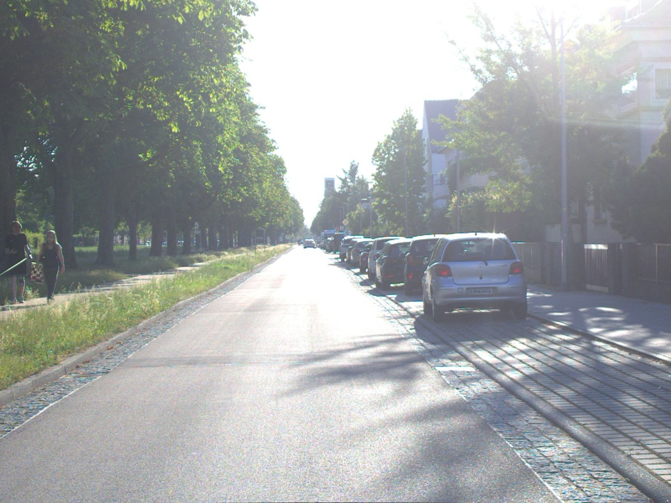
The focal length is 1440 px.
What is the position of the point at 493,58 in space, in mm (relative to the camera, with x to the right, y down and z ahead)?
(4705, -5726, 42852)

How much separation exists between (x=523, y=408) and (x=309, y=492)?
488 centimetres

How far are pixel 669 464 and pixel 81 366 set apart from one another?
9528 mm

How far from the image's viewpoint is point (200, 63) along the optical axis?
3665 cm

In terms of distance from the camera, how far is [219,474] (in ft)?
29.7

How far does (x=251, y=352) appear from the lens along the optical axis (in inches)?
758

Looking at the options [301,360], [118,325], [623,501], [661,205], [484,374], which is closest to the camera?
[623,501]

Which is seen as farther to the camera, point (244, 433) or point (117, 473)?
point (244, 433)

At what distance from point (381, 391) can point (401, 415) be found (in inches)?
79.7

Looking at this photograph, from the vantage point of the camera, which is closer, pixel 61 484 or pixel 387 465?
pixel 61 484

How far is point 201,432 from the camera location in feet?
36.0

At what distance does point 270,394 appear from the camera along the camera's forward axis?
13681 mm

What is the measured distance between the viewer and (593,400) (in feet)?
43.0

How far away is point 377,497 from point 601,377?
7.44m

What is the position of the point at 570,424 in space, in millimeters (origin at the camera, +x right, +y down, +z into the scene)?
(1860, 1361, 11367)

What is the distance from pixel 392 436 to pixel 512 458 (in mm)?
1289

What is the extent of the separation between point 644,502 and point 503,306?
16.8 meters

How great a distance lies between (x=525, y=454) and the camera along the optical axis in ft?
32.5

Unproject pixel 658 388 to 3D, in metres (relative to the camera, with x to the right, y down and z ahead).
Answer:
(3.13, 1.32, 13.93)

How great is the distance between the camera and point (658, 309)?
26.0m

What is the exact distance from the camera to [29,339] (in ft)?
61.8

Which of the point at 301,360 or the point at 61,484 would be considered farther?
the point at 301,360

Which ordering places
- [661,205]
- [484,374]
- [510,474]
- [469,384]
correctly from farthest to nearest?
[661,205]
[484,374]
[469,384]
[510,474]
